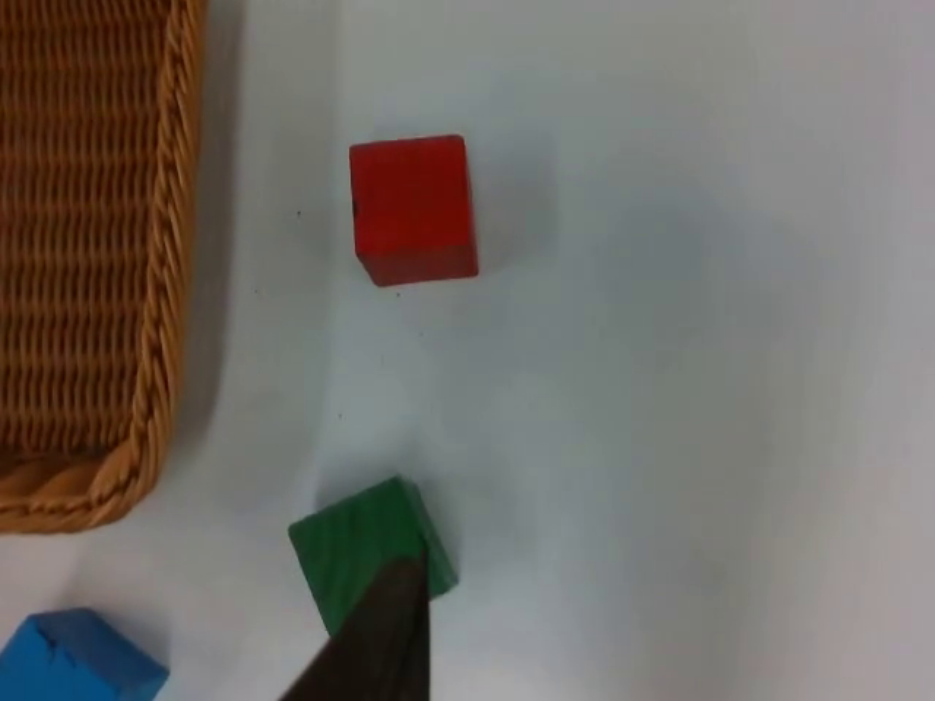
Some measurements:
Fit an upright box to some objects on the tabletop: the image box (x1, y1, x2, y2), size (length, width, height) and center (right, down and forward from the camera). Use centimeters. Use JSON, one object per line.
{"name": "red cube", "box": [349, 136, 479, 286], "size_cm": [5.1, 4.9, 5.1], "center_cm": [-2.1, -5.8, 39.5]}

